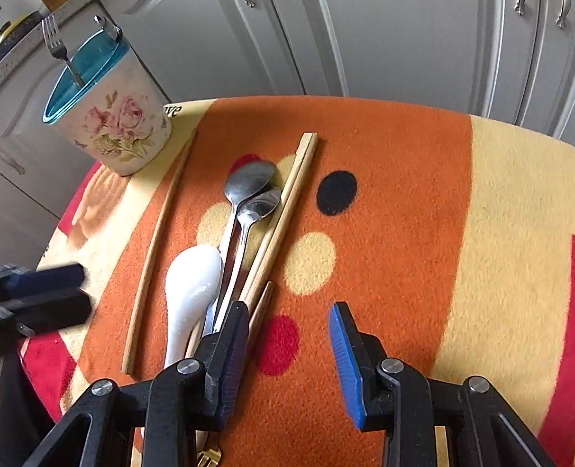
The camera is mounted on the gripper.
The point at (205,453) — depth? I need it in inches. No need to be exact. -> 5 inches
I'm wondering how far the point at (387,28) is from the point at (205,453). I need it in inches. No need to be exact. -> 22 inches
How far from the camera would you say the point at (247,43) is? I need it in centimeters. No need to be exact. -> 50 centimeters
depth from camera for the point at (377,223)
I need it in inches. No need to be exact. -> 7 inches
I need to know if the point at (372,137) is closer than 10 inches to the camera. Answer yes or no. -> yes
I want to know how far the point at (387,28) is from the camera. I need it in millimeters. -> 367 millimeters
